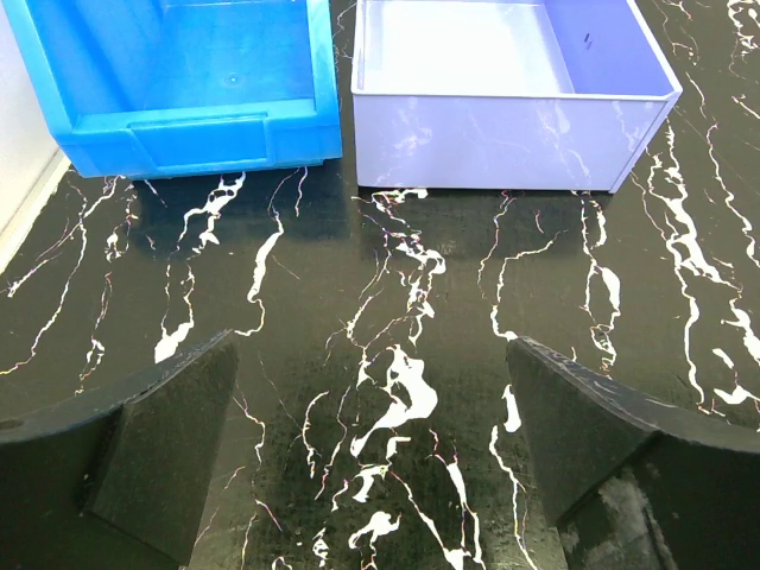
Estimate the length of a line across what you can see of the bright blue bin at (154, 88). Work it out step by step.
Physical span ≈ 14.9 cm
Edges: (35, 89), (335, 89)
Span in the image = 335 - 35 = 300 px
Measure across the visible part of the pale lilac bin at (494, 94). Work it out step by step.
Physical span ≈ 16.5 cm
Edges: (353, 96), (678, 96)
Span in the image = 678 - 353 = 325 px
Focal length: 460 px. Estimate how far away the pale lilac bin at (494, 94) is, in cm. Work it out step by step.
Distance from the camera = focal length × physical span / span in the image = 460 × 16.5 / 325 = 23.4 cm
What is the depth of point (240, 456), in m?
0.21
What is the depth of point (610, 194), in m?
0.29
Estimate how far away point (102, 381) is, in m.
0.23
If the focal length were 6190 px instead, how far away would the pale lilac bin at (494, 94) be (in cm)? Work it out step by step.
Distance from the camera = focal length × physical span / span in the image = 6190 × 16.5 / 325 = 314.3 cm
